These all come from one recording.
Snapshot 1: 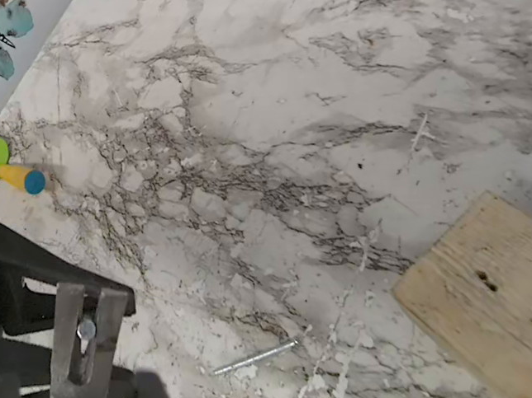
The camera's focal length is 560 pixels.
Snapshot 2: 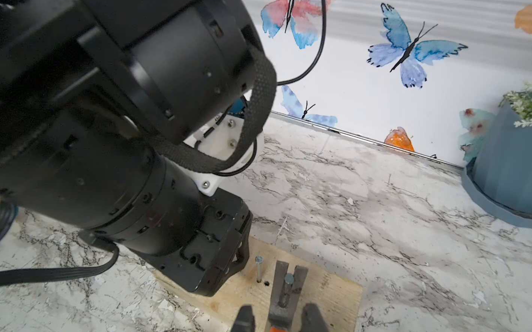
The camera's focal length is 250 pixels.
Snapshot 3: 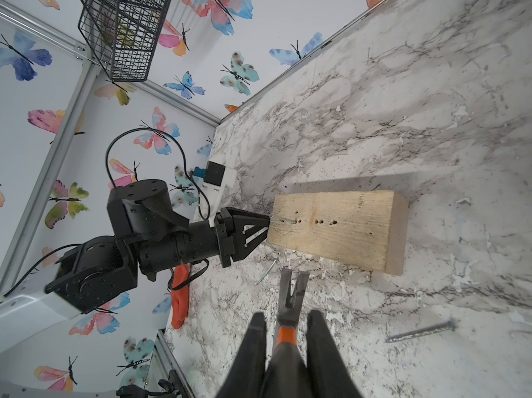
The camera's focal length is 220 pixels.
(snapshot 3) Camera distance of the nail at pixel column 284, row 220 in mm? I'd say 338 millimetres.
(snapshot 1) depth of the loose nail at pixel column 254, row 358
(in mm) I'd estimate 430 millimetres.
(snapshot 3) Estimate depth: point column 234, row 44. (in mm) The depth is 557 millimetres.
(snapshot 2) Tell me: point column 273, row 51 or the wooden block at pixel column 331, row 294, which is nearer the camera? That would be the wooden block at pixel column 331, row 294.
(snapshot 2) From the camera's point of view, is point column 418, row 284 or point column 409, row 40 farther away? Point column 409, row 40 is the more distant one.
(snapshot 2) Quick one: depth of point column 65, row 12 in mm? I'd estimate 81 millimetres.
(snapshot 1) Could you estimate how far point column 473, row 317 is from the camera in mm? Looks like 362 millimetres.
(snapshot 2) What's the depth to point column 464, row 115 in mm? I'd say 424 millimetres.
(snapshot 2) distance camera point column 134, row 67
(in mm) About 94 millimetres.
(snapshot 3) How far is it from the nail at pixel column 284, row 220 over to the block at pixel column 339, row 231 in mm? The distance is about 103 millimetres.
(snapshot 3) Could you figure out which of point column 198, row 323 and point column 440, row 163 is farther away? My answer is point column 198, row 323.
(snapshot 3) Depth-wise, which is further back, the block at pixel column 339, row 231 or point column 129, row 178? The farther one is point column 129, row 178.
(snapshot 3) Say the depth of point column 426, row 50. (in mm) Somewhere near 269 millimetres.
